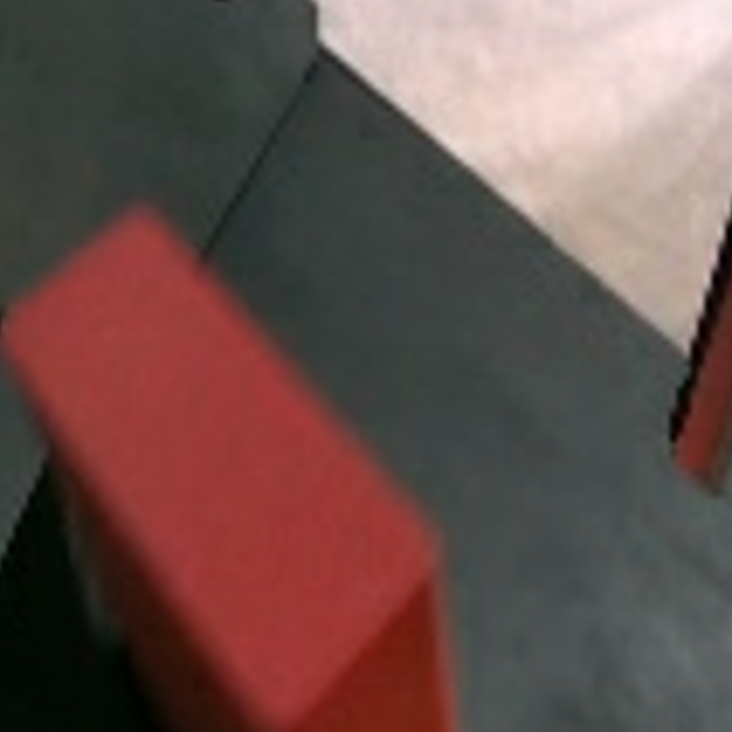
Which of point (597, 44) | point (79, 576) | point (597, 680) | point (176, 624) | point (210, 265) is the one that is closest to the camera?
point (176, 624)

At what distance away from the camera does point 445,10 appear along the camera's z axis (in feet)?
2.32

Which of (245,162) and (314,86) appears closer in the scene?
(245,162)

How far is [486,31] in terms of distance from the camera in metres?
0.69

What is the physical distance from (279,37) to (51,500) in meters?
0.46

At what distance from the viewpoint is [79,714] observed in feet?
0.61

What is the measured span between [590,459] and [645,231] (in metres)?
0.18

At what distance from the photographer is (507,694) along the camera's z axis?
1.332ft

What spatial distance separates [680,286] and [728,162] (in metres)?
0.06

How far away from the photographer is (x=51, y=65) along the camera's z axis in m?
0.48

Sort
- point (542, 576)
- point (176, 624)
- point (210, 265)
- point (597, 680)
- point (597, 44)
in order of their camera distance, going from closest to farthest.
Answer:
point (176, 624), point (597, 680), point (542, 576), point (210, 265), point (597, 44)

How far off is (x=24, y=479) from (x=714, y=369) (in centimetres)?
29.3

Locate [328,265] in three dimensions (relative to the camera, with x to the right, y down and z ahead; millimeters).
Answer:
(-19, -38, 547)

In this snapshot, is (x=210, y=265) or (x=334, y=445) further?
(x=210, y=265)

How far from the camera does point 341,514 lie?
12.4 centimetres

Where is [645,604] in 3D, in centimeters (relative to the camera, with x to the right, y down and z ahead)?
(11.2, 7.1, 42.9)

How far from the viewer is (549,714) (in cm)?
40.1

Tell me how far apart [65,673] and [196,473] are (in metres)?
0.08

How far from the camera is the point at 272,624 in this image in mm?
118

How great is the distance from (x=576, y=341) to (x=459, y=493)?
93 mm

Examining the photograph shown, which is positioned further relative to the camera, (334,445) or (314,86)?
(314,86)

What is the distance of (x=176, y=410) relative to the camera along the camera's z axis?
0.442 ft

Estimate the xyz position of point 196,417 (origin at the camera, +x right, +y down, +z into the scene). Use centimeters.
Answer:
(-2.1, 0.5, 13.4)
